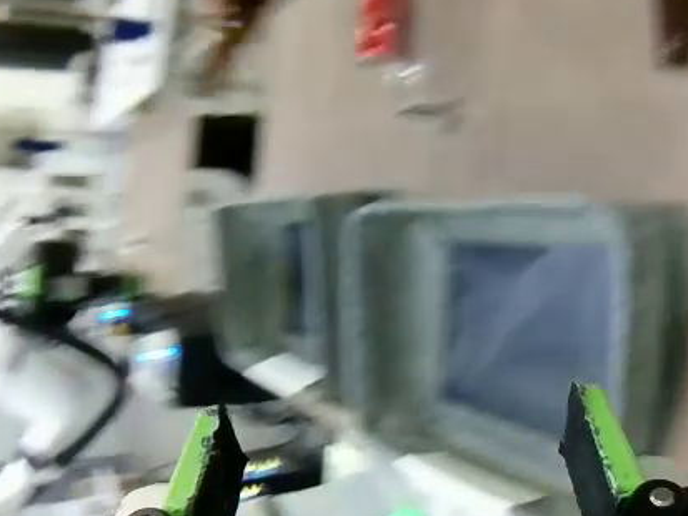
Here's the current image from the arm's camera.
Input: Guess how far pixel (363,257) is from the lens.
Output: 0.562 metres.
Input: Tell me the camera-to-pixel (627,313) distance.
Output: 0.321 metres.
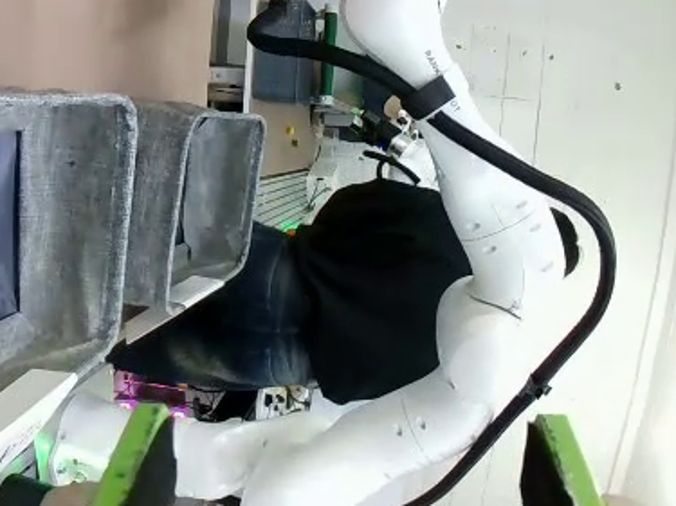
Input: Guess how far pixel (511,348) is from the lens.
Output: 0.683 metres.
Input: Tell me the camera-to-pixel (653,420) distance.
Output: 3.569 metres.
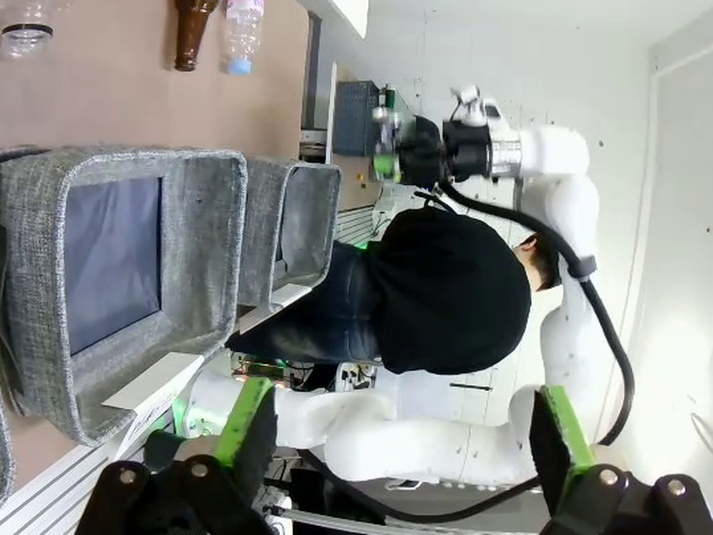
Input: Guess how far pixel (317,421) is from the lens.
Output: 0.856 metres.
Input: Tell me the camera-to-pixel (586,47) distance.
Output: 3.249 metres.
